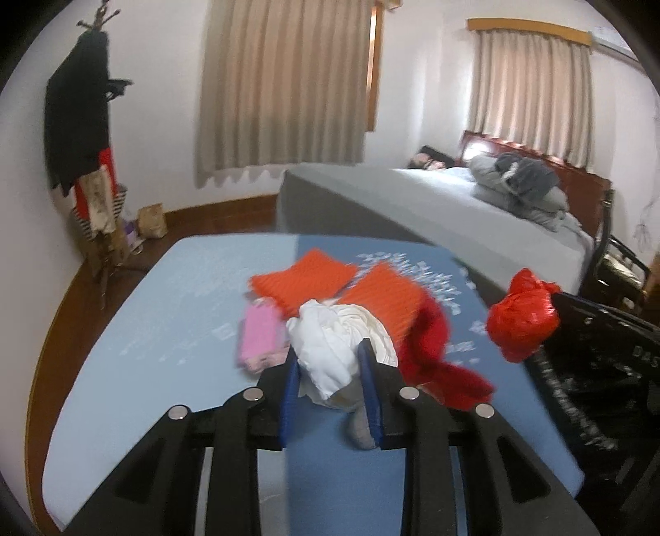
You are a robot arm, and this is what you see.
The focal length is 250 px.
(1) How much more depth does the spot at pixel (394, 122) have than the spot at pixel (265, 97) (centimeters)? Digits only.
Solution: 77
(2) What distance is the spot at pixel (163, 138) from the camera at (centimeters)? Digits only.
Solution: 136
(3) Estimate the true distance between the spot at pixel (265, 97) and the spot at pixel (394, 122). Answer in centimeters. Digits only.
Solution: 147
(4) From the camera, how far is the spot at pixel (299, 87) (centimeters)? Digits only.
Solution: 161
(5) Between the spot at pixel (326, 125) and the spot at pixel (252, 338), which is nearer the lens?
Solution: spot at pixel (252, 338)
